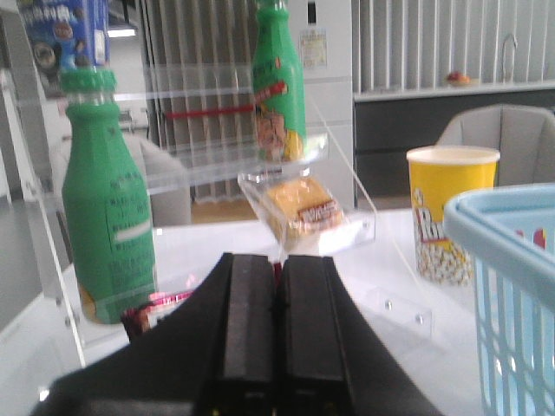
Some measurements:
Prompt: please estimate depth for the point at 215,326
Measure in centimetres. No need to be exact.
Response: 8 centimetres

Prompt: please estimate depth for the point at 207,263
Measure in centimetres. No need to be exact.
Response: 74 centimetres

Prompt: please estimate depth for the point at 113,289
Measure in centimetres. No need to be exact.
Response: 35 centimetres

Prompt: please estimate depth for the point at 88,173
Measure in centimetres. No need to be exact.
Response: 33 centimetres

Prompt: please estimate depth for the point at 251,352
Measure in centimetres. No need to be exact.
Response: 8 centimetres

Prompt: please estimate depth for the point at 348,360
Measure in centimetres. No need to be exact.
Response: 7 centimetres

